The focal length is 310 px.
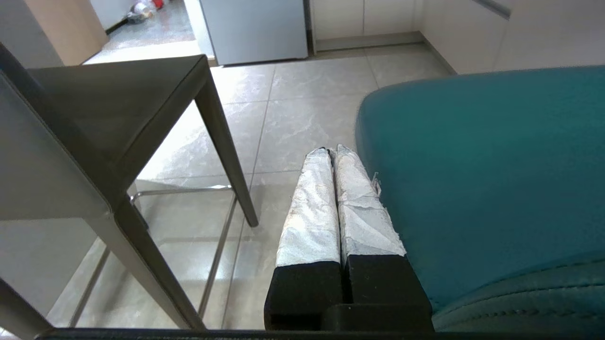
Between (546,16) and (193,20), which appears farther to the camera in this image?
(193,20)

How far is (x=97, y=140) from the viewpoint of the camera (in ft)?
1.37

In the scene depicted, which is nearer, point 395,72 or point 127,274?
point 127,274

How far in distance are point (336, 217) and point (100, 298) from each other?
3.457 ft

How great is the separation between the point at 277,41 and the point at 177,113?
1.63 meters

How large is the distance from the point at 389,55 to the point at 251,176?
1340 mm

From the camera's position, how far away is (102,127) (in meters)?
0.44

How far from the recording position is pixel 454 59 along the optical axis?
4.947 ft

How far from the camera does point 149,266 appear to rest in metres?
0.45

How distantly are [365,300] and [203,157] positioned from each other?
1396mm

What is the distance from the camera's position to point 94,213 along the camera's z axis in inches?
14.41

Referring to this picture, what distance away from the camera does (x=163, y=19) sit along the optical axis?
332.5 cm

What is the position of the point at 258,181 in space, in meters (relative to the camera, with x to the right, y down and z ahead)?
(-0.190, 0.033, 1.216)

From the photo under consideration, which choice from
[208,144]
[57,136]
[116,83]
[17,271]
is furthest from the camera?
[208,144]

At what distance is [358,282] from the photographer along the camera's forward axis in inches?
2.92

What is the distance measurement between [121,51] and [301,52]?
168.0 cm

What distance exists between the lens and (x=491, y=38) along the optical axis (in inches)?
46.30

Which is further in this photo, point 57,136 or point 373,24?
point 373,24

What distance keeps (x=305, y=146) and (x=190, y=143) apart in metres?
0.57

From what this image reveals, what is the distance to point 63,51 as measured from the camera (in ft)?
7.48

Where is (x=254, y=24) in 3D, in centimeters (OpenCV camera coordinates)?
(-32.4, -93.6, 192.0)

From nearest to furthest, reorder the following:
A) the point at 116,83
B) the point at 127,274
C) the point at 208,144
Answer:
1. the point at 116,83
2. the point at 127,274
3. the point at 208,144

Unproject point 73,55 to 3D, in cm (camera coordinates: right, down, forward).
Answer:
(-184.3, -92.5, 237.3)
